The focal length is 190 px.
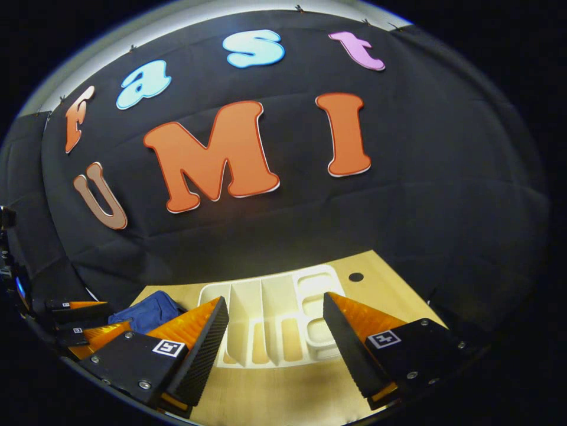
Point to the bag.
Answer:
(149,310)

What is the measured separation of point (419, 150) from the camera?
0.548m

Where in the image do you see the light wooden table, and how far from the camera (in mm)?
(394, 296), 472 mm

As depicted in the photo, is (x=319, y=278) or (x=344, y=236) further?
(x=344, y=236)

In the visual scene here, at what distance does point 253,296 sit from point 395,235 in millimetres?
623

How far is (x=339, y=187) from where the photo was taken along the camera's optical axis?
0.567 m

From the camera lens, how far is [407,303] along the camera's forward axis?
422 millimetres

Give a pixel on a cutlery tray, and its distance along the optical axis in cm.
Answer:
(270, 296), 43.6 cm

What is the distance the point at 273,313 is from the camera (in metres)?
0.457

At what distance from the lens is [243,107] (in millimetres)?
430

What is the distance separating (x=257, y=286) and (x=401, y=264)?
0.755 meters

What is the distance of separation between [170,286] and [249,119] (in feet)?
2.538

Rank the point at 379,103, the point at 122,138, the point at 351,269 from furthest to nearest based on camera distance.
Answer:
the point at 351,269 > the point at 379,103 > the point at 122,138

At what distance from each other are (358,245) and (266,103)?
2.077ft

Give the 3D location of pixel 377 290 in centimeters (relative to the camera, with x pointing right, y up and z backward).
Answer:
(32.1, -28.4, -52.5)

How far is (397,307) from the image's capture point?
0.421 meters

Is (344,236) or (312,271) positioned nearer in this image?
(312,271)

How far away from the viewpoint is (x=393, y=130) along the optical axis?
515 mm

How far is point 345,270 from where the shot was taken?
0.653 metres

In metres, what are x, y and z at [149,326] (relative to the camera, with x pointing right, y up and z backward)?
(-0.374, -0.372, -0.342)
